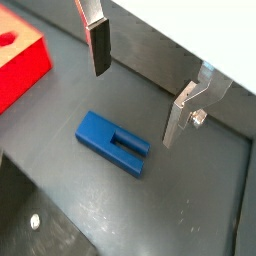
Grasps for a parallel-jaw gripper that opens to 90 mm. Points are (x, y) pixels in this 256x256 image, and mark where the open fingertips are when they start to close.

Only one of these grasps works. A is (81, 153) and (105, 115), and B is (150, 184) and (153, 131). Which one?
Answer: A

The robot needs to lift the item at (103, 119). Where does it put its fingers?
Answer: [[101, 167], [122, 123]]

